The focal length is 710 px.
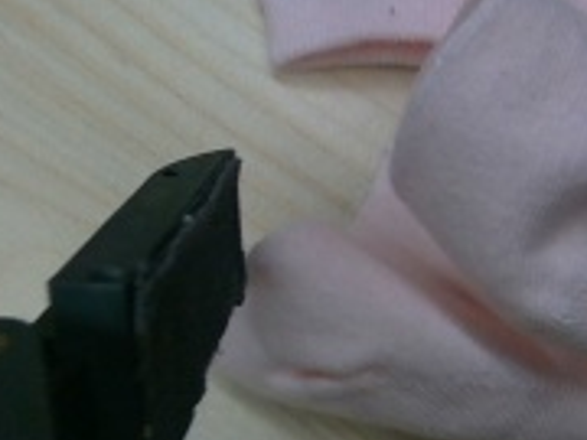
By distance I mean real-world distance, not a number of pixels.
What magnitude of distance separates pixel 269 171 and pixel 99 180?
3.4 cm

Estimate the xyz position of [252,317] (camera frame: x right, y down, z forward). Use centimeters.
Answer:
(-0.5, 1.4, 10.4)

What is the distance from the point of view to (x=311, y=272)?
0.323 ft

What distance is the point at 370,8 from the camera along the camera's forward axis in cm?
14.8

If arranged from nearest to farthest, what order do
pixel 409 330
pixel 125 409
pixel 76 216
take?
pixel 125 409 → pixel 409 330 → pixel 76 216

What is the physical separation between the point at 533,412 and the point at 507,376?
1.2 centimetres

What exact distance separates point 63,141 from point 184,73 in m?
0.028

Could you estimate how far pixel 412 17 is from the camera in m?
0.144

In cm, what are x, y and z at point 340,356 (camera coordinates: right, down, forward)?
(0.7, 1.8, 9.8)

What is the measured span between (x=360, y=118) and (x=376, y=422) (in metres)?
0.059

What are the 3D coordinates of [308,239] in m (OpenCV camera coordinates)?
(0.002, 0.003, 0.100)

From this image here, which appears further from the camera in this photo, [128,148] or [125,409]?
[128,148]

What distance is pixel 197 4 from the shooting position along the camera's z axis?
155 millimetres

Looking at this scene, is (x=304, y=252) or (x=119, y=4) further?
(x=119, y=4)

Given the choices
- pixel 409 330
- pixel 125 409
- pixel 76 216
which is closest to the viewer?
pixel 125 409

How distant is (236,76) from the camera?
0.493 feet

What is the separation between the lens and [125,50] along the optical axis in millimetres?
155

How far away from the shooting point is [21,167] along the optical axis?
0.500ft

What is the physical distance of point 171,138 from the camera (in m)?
0.149

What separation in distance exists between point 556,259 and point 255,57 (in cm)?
8.6

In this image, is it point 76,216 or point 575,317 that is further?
point 76,216

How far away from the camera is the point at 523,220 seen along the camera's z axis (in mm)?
82

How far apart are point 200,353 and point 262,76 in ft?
0.258
